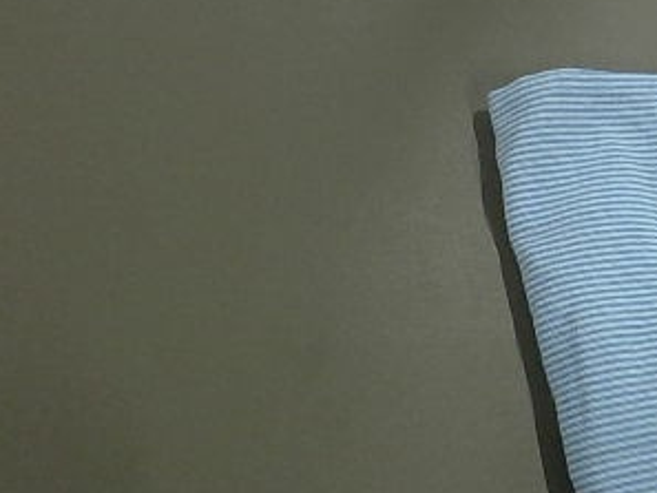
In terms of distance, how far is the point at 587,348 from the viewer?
31.0cm

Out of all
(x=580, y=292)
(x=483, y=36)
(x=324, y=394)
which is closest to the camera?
(x=324, y=394)

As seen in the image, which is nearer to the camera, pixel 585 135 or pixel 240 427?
pixel 240 427

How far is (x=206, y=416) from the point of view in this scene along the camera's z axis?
285 mm

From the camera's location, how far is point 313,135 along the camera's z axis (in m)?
0.330

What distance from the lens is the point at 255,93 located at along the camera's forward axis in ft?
1.088

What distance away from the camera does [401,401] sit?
0.299 m

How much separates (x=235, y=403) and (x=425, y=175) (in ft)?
0.326

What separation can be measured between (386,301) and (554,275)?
0.177ft

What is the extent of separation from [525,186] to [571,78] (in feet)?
0.144

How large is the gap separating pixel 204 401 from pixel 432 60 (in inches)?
5.66

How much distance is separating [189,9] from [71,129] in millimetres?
59

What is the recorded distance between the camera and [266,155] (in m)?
0.323

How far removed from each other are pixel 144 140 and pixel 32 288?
58mm

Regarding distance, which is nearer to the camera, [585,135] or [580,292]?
[580,292]

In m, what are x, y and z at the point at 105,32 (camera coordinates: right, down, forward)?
(-0.070, -0.068, 0.330)

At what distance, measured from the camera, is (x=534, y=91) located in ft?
1.118

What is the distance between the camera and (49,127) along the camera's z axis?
31.2 cm

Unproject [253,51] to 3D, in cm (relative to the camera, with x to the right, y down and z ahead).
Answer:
(-2.4, -6.3, 33.8)

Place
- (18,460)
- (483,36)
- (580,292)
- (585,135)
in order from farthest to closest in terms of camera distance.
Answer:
(483,36)
(585,135)
(580,292)
(18,460)

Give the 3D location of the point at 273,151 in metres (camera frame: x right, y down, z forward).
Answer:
(-0.017, -0.030, 0.324)

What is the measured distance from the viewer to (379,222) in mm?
323

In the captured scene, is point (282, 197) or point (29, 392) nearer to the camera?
point (29, 392)
